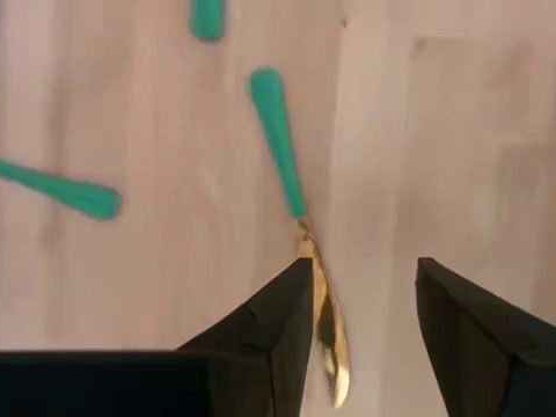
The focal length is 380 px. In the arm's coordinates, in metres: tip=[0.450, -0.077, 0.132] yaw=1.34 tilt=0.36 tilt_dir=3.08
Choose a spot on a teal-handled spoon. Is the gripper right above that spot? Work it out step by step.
Teal-handled spoon: pixel (285, 160)
Where the gripper would land: (357, 238)
Error right in the picture ~ -0.046 m
Error up in the picture ~ 0.052 m
Picture right, in the arm's axes = (cos(yaw), sin(yaw)) = (cos(1.34), sin(1.34)) = (0.229, 0.973)
Picture up, in the arm's axes = (-sin(yaw), cos(yaw)) = (-0.973, 0.229)
Move = error right * picture right + error up * picture up = -0.046 * (0.229, 0.973) + 0.052 * (-0.973, 0.229) = (-0.061, -0.033) m
New position = tip + move = (0.450, -0.077) + (-0.061, -0.033) = (0.389, -0.110) m
Length of the move = sqrt((-0.061)**2 + (-0.033)**2) = 0.069 m
Lined up (within 0.02 m)? 0.069 >= 0.02, so no
